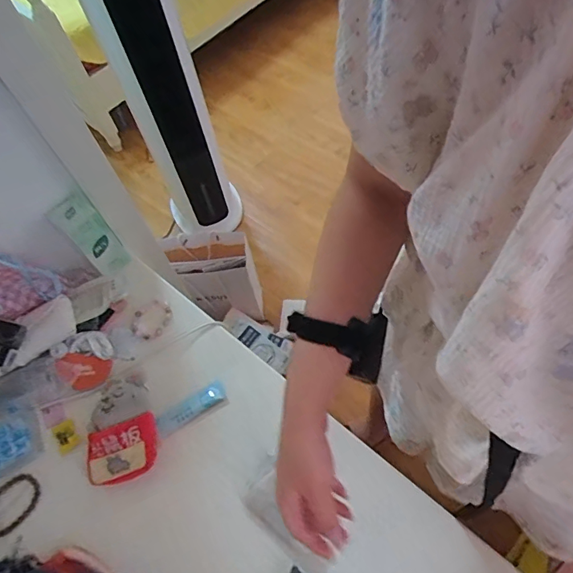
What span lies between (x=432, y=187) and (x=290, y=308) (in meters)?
1.287

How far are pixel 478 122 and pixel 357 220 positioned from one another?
0.196 m

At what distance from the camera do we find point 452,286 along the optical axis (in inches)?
10.22

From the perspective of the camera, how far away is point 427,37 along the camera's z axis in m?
0.213

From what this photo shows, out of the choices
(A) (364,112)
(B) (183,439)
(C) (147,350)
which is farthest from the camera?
(C) (147,350)

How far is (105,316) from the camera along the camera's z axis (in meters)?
0.710

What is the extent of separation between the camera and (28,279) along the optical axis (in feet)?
2.233

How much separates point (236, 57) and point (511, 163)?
2302 millimetres

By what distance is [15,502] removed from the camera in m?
0.627

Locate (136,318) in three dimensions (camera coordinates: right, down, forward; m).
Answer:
(-0.237, 0.048, 0.737)

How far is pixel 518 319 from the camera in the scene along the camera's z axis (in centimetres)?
22.2

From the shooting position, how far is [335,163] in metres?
1.994

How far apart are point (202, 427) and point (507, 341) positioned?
1.652ft

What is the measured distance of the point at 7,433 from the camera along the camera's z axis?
2.063 feet

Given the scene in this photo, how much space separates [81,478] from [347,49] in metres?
0.617

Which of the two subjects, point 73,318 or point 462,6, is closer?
point 462,6

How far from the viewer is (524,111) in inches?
7.04

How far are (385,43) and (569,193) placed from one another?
0.116m

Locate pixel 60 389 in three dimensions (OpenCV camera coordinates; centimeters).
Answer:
(-31.9, 14.4, 67.3)

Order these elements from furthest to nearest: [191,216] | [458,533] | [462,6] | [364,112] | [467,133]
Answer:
[191,216], [458,533], [364,112], [467,133], [462,6]

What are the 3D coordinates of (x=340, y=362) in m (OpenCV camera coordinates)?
(0.052, 0.072, 0.441)

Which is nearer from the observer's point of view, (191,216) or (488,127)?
(488,127)

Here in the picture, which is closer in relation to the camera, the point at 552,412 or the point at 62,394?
the point at 552,412
